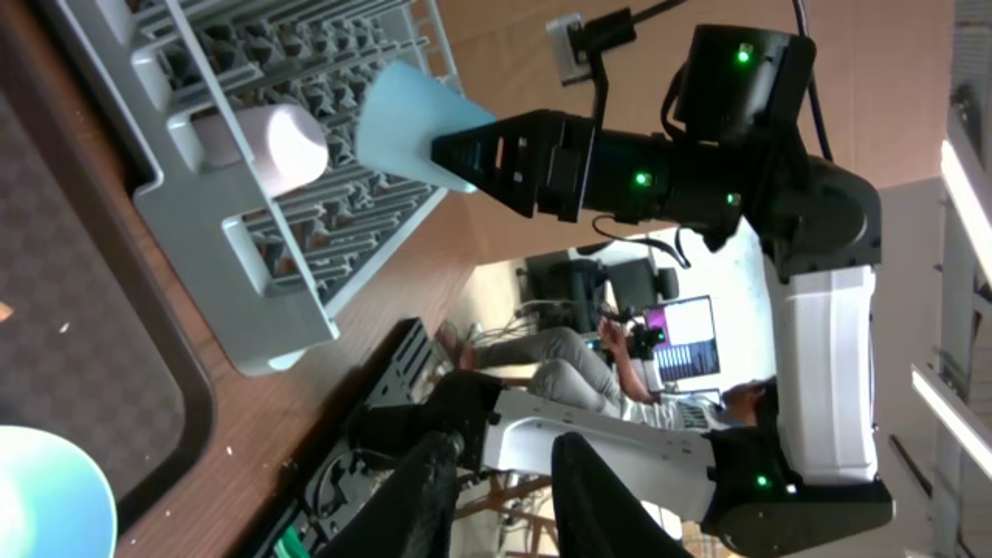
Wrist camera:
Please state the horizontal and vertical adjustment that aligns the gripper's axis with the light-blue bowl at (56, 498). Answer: It's 22.4 centimetres to the left and 13.8 centimetres down.
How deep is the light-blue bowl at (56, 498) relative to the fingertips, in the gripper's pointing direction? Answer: About 10.7 centimetres.
